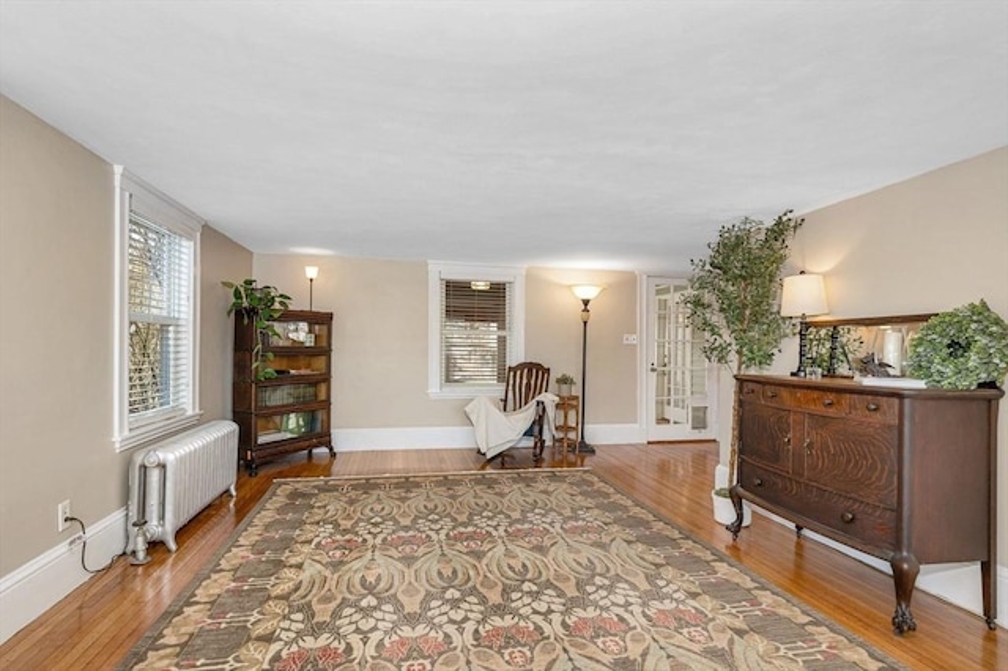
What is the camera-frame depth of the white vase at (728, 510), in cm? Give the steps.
Edges: (712, 505), (752, 520)
Actual span across the view ≈ 28.9 cm
Span in pixels = √((752 − 712)² + (520 − 505)²) = 43 px
Focal length ≈ 510 px
Distance = focal length × actual span / span in pixels = 510 × 28.9 / 43 = 342.8 cm
